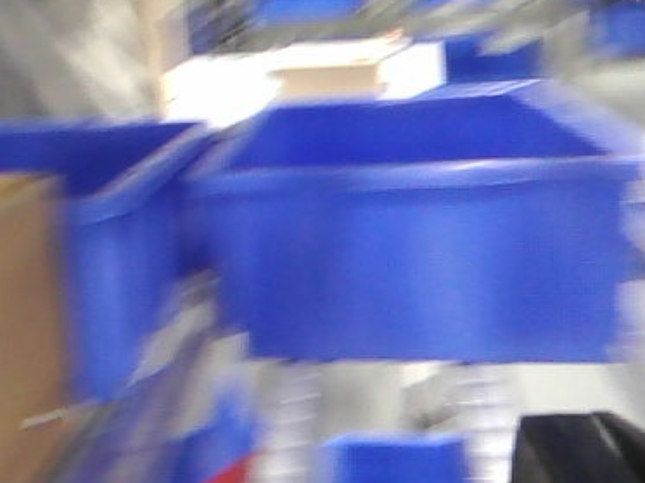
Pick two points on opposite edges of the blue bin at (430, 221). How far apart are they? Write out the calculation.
Physical size ~ 31.7 cm
Edges: (204, 221), (621, 221)
Size in pixels = 621 - 204 = 417 px
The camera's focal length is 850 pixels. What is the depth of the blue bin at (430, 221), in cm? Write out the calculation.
Depth = focal length * physical size / size in pixels = 850 * 31.7 / 417 = 64.6 cm
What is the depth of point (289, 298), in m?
0.715
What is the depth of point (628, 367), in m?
0.676
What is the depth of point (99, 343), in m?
0.668
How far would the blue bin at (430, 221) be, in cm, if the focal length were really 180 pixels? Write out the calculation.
Depth = focal length * physical size / size in pixels = 180 * 31.7 / 417 = 13.7 cm
